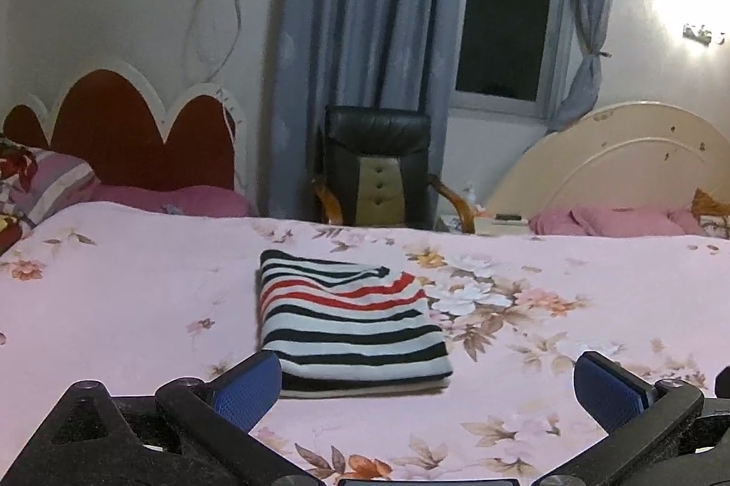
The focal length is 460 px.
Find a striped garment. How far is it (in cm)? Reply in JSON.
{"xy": [350, 318], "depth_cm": 54.8}
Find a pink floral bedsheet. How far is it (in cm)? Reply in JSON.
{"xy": [643, 311], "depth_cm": 73.1}
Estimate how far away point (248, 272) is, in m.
0.69
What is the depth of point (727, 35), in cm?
207.8
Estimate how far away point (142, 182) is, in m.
1.76
